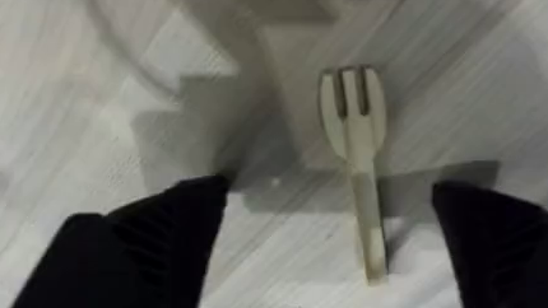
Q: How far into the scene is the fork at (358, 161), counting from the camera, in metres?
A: 0.193
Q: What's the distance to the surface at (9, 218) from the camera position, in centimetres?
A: 23.3
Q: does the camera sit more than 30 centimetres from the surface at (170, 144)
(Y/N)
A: N
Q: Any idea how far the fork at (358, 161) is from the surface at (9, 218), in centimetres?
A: 16.5
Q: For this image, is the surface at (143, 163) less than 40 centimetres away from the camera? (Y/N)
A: Y
